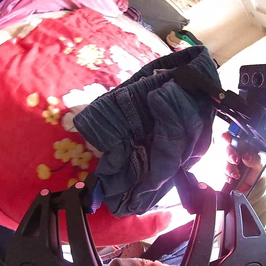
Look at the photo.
1. For this image, determine the depth of pixel (180, 63). Answer in centimetres.
10.8
2. For this image, determine the depth of pixel (72, 196). Answer in centimetres.
6.5
3. For this image, determine the depth of pixel (62, 159). Answer in centimetres.
13.7
4. For this image, determine the depth of pixel (114, 125). Answer in centimetres.
9.4
5. For this image, determine the depth of pixel (219, 46). Answer in centimetres.
173.7
6. For this image, determine the depth of pixel (70, 40). Answer in centimetres.
21.3
7. how far is pixel (114, 125) from pixel (62, 159) in real life
Answer in centimetres.
9.5
